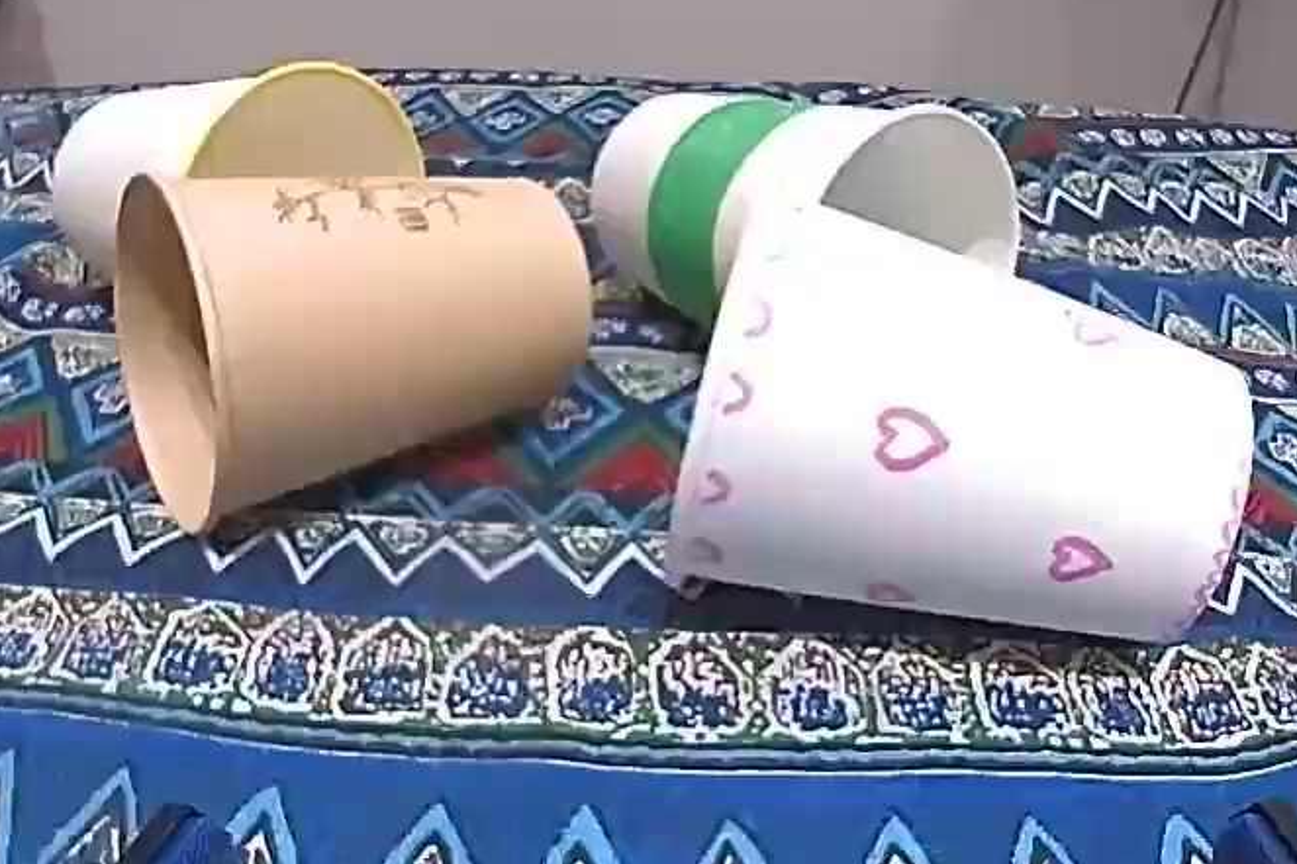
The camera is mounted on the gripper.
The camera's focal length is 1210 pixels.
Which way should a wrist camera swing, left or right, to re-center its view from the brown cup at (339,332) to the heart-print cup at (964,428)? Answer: right
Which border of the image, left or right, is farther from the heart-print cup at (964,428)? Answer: left
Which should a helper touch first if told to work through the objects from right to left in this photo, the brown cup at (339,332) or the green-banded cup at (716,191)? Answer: the green-banded cup
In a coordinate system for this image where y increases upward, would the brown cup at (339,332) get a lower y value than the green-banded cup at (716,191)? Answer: yes
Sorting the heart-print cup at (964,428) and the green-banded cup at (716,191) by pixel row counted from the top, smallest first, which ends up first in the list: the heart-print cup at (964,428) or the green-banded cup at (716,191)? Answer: the green-banded cup
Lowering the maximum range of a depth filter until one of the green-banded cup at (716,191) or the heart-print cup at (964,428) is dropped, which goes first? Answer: the green-banded cup
